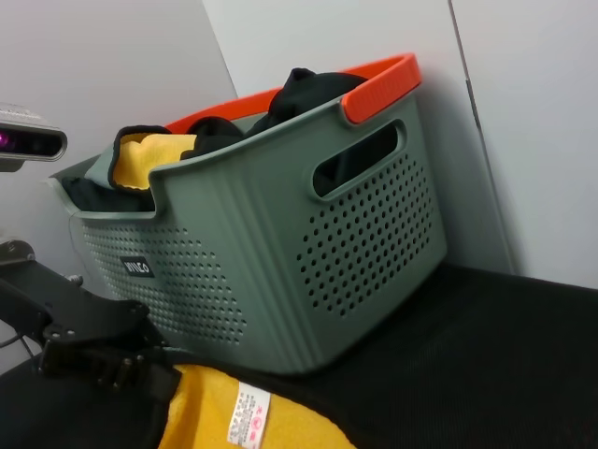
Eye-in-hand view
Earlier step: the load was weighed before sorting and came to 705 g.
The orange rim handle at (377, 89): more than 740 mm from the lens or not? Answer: No
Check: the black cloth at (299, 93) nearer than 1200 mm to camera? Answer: Yes
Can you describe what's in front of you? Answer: A green-grey perforated plastic basket with an orange rim holds dark and yellow cloths, standing on a black surface against a pale wall, with a yellow cloth bearing a white tag near my gripper.
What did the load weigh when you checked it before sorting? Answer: 705 g
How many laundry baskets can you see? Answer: Just one
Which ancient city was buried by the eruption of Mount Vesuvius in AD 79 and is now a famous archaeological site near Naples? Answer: Pompeii
